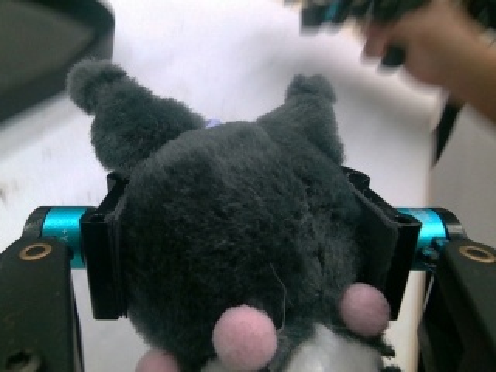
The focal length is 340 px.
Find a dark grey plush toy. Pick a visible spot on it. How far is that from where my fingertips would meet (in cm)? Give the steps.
Where the fingertips would meet: at (235, 205), depth ≈ 11.2 cm
Dark grey plush toy: at (239, 211), depth ≈ 7.4 cm
Forward = object depth − fingertip depth = 7.4 − 11.2 = -3.8 cm
Right of the fingertips ≈ -0.3 cm
Down from the fingertips ≈ -0.1 cm
Total distance = √(forward² + right² + down²) = √((-3.8)² + (-0.3)² + (-0.1)²) = 3.8 cm
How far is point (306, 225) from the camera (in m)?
0.076
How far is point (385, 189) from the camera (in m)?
0.314
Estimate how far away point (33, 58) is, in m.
0.280
